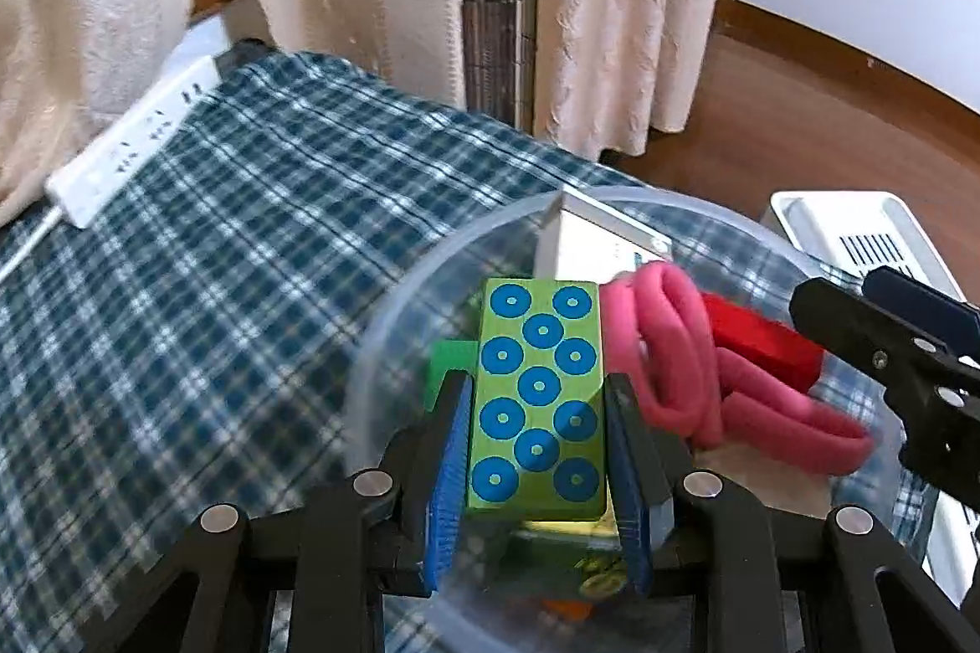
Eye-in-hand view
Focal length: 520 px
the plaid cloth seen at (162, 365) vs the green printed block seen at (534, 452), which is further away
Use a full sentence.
Checking the plaid cloth seen at (162, 365) against the green printed block seen at (534, 452), the farther from the camera turns out to be the plaid cloth.
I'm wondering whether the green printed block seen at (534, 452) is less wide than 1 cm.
No
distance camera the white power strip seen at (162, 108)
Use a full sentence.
The image puts the white power strip seen at (162, 108) at a depth of 33.1 cm.
